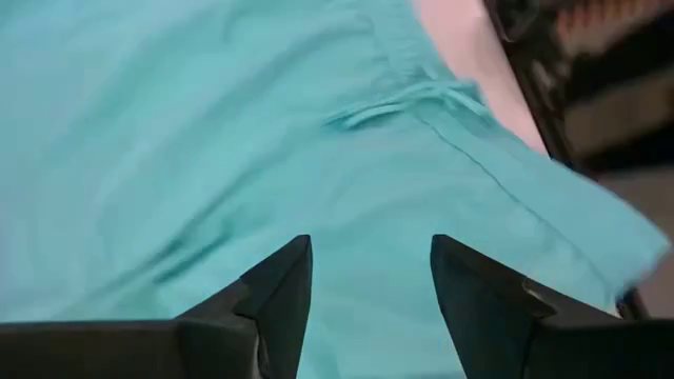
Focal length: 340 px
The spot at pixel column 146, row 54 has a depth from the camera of 0.303 metres.
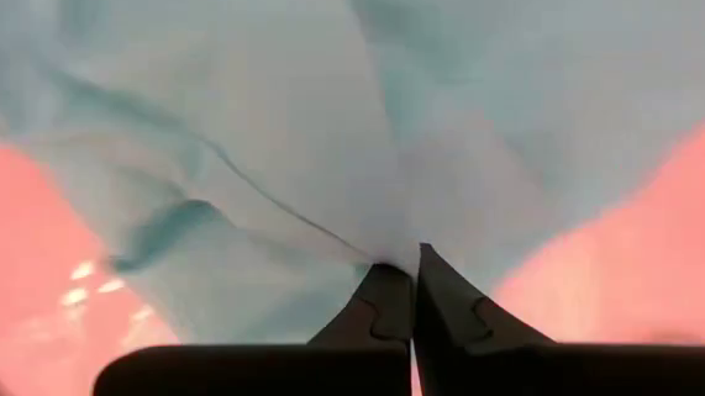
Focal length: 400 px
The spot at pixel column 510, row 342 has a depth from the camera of 0.057 metres.
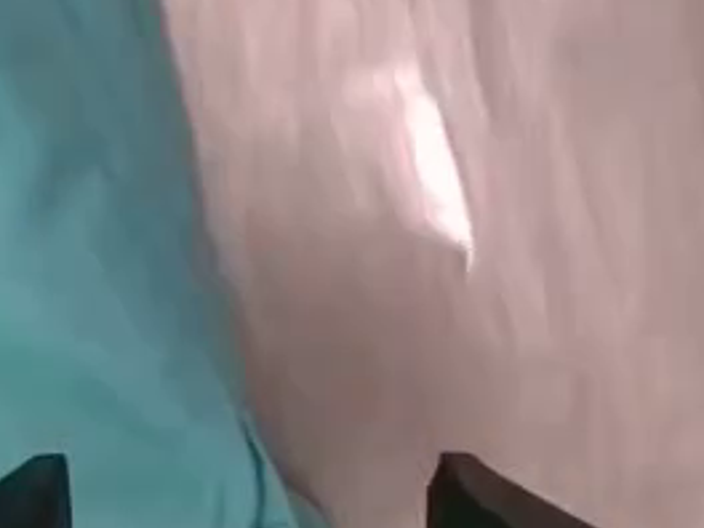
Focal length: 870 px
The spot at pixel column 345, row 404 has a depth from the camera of 0.176 metres.
